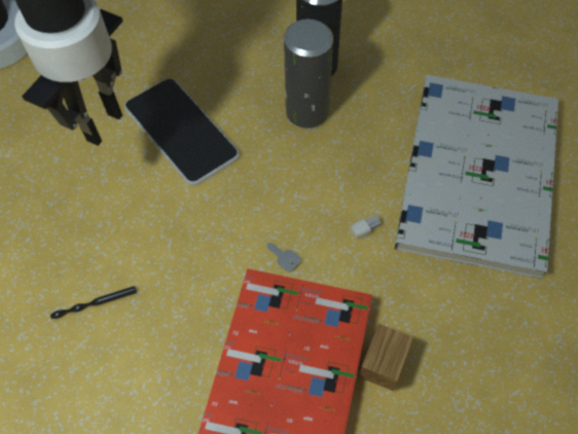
Please report the distance between the lens and the book near column 285, row 381.
1: 317 mm 2: 683 mm 3: 465 mm

2

How far does the surface at column 151, row 15 lie from the point of view of this shot?
1: 1913 mm 2: 956 mm

2

Depth reading at the phone near column 182, row 132?
1: 852 mm 2: 1445 mm

1

I'm checking: the can near column 308, row 72 further than 500 mm from the camera?
1: Yes 2: No

1

Check which of the block near column 386, row 357 and the surface at column 102, row 113 is farther from the camera.
1: the surface at column 102, row 113 2: the block near column 386, row 357

1

Not the pixel distance, the real one: how far is the book near column 285, row 381 from the phone near column 182, row 132?
1: 203 mm 2: 334 mm

2

